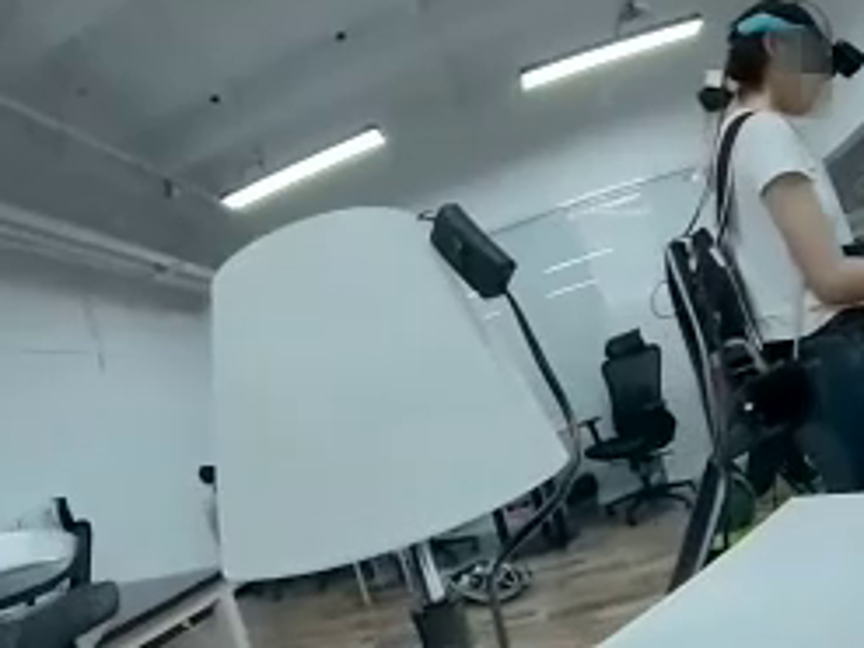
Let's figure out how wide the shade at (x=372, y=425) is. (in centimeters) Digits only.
15.3
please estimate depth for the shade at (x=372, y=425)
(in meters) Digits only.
0.240
